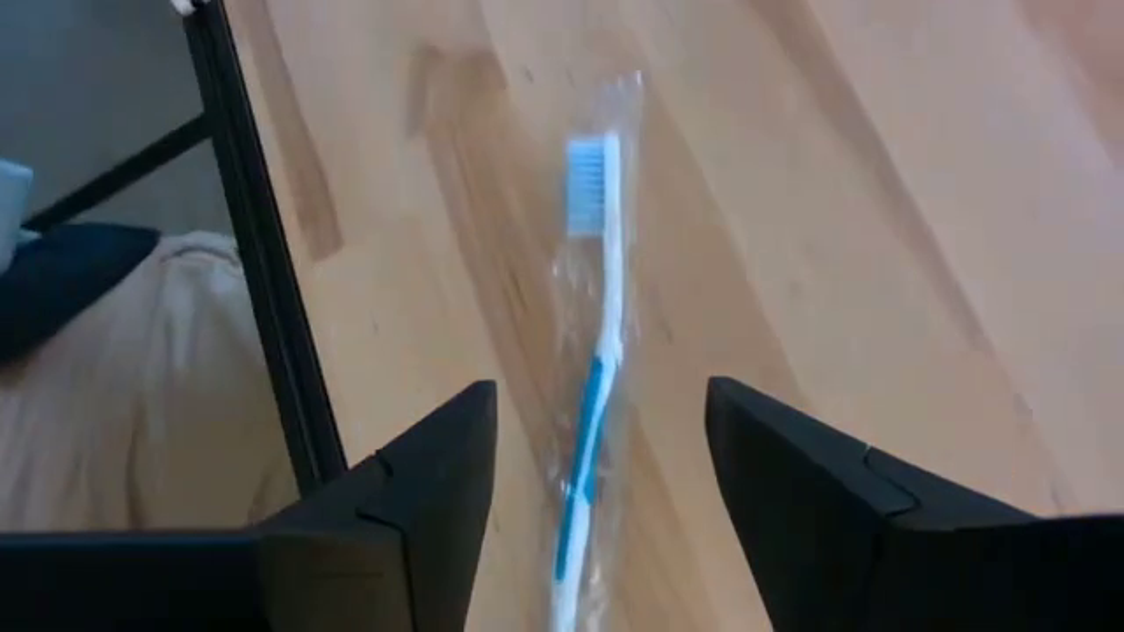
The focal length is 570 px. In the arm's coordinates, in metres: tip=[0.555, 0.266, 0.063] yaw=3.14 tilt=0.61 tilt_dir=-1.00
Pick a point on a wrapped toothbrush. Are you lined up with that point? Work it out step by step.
Wrapped toothbrush: pixel (590, 380)
Spot straight below the gripper: (664, 402)
Gap right in the picture ≈ -0.020 m
Gap up in the picture ≈ 0.006 m
Picture right, in the arm's axes = (cos(yaw), sin(yaw)) = (cos(3.14), sin(3.14)) = (-1.000, 0.002)
Picture up, in the arm's axes = (-sin(yaw), cos(yaw)) = (-0.002, -1.000)
Move = gap right × picture right + gap up × picture up = -0.020 × (-1.000, 0.002) + 0.006 × (-0.002, -1.000) = (0.020, -0.006) m
Goal = tip + move = (0.555, 0.266) + (0.020, -0.006) = (0.575, 0.260) m
Distance to move = √(0.020² + (-0.006)²) = 0.021 m
Lined up (within 0.02 m)? 0.021 ≥ 0.02, so no
